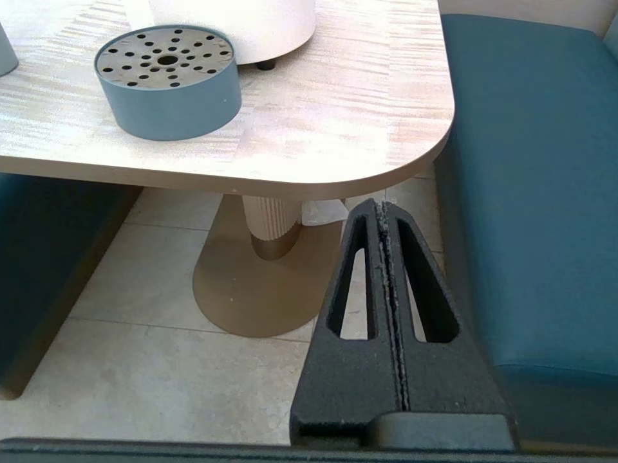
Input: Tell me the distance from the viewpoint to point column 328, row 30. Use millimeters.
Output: Looks like 532 mm.
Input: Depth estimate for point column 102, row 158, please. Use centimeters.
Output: Approximately 36.6 cm.
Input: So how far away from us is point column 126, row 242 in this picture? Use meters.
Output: That's 1.286 m.
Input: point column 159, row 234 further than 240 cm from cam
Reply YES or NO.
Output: NO
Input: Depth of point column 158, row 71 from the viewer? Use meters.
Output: It's roughly 0.371 m from the lens.
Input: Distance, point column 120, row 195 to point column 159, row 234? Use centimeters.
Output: Looks like 16.1 cm.
